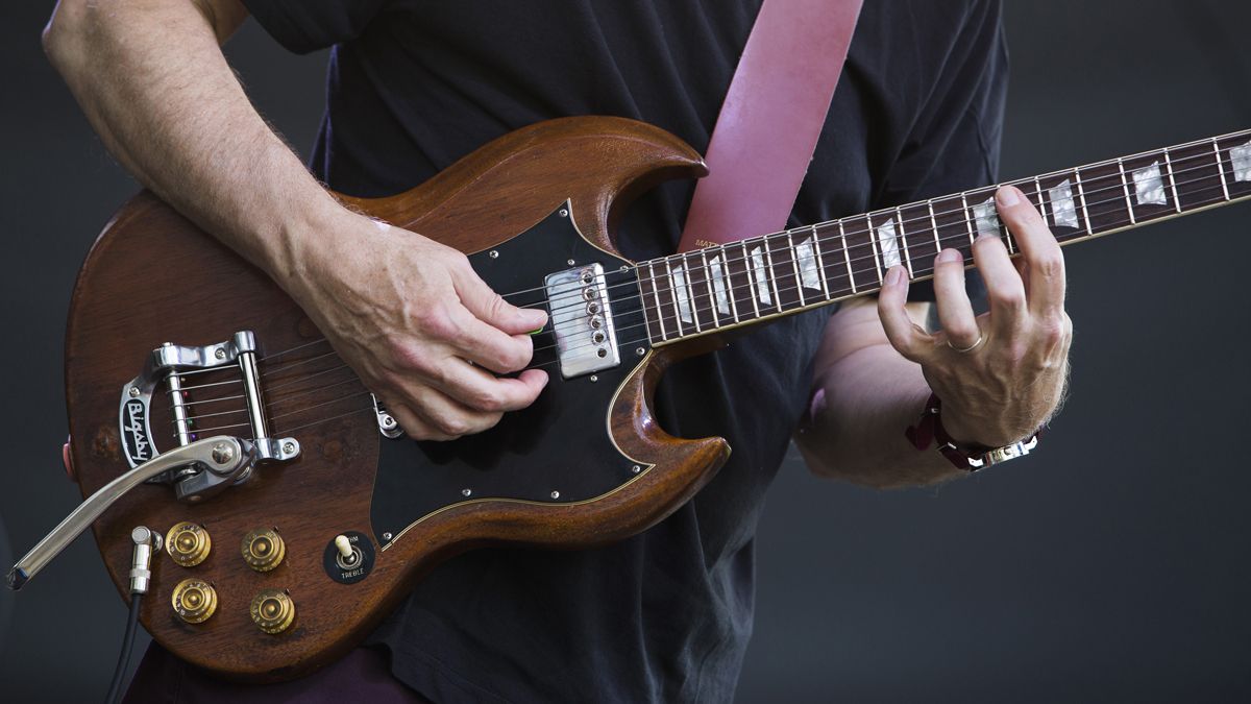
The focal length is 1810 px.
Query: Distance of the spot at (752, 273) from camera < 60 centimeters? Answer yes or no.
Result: No.
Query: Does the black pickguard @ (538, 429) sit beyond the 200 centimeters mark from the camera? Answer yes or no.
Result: No.
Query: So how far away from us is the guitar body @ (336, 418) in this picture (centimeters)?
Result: About 111.4 centimeters.
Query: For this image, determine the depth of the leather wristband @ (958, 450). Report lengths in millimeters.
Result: About 1183 millimeters.
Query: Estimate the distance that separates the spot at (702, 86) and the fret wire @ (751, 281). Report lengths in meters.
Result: About 0.162 meters.
